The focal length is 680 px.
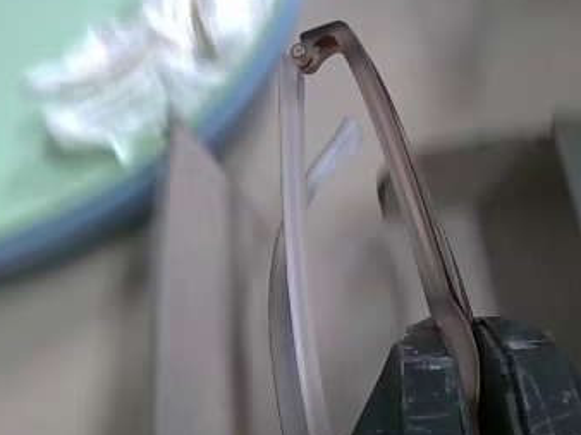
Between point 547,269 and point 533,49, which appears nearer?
point 547,269

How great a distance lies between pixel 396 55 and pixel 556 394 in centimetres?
15.8

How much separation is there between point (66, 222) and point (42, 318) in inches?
1.07

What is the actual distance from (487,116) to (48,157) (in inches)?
5.11

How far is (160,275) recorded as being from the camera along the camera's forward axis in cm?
12.6

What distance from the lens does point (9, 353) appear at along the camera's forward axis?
185mm

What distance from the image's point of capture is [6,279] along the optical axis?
0.647ft

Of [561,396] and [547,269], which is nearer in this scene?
[561,396]

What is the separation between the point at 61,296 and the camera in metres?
0.19

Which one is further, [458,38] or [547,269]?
[458,38]

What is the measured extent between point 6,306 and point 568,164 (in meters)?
0.15

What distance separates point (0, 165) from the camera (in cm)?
21.8

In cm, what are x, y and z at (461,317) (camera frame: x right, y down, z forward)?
(2.4, 1.4, 9.2)

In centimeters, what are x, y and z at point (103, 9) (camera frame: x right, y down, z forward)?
(-6.2, -7.0, 24.6)

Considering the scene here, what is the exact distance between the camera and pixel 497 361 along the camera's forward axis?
7.7 centimetres

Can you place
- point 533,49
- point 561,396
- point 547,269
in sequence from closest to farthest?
1. point 561,396
2. point 547,269
3. point 533,49

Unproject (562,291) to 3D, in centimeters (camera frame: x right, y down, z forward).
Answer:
(6.4, 1.7, 15.2)

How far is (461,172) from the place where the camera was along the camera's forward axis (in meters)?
0.17

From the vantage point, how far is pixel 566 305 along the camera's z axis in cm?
14.9

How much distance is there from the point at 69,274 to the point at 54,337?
0.060ft

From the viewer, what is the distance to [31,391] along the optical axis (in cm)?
17.8

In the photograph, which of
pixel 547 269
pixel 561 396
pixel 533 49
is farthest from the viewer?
pixel 533 49

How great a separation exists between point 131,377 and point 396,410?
0.376 ft
